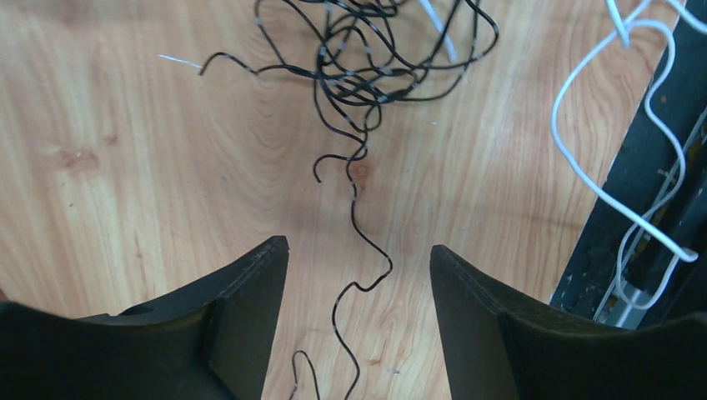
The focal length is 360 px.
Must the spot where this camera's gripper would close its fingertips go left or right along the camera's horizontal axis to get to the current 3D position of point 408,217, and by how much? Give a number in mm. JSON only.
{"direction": "right", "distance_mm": 26}

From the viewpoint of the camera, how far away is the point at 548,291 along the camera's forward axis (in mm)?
195

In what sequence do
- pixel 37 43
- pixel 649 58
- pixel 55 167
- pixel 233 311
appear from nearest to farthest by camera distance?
pixel 233 311 → pixel 649 58 → pixel 37 43 → pixel 55 167

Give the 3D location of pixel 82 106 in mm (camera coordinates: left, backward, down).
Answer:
(152, -195, -53)

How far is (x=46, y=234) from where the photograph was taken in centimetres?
23.7

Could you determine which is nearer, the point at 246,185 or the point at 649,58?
the point at 649,58

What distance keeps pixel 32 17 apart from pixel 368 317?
24.0 centimetres

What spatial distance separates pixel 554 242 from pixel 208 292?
0.547 ft

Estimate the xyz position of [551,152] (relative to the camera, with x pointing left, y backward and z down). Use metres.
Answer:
(-0.089, -0.166, -0.024)

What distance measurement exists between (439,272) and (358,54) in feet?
0.33

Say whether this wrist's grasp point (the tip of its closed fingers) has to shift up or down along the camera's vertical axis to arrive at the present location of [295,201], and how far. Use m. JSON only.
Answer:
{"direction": "up", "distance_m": 0.020}

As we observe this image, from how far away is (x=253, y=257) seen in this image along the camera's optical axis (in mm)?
119

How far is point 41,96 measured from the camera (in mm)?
196

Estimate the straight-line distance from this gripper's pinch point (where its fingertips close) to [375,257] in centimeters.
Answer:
5.6

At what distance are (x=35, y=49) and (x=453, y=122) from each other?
0.716 ft

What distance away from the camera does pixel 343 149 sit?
18.1 cm

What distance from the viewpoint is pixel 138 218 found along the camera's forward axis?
22.0 cm

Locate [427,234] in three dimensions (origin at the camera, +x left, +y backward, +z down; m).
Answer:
(-0.036, -0.193, 0.016)

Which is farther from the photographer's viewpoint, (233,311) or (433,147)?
(433,147)

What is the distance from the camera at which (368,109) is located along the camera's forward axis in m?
0.17

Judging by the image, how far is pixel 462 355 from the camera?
102 mm

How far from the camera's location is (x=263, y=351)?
0.12m

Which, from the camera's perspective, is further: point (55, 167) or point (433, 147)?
point (55, 167)

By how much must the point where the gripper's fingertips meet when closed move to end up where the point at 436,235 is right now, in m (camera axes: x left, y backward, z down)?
(-0.042, -0.043, -0.002)

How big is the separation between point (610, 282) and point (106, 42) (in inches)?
11.89

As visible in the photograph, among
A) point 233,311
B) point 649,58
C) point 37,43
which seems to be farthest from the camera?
point 37,43

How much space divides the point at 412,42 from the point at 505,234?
0.10 meters
